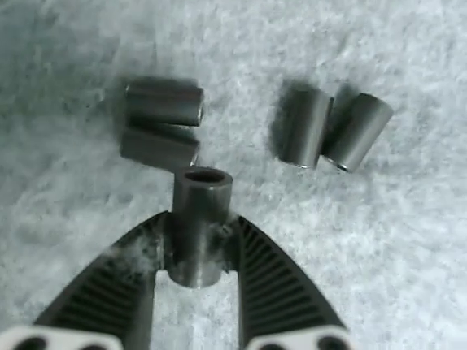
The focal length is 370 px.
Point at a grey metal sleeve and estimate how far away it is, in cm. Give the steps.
Location: (348, 144)
Edges: (335, 164), (378, 99)
Span in pixels = √((378 − 335)² + (164 − 99)²) = 78 px
Actual span ≈ 3.3 cm
Depth = focal length × actual span / span in pixels = 370 × 3.3 / 78 = 15.7 cm
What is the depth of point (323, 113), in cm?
16.0
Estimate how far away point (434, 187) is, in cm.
17.3
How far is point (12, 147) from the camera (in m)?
0.174
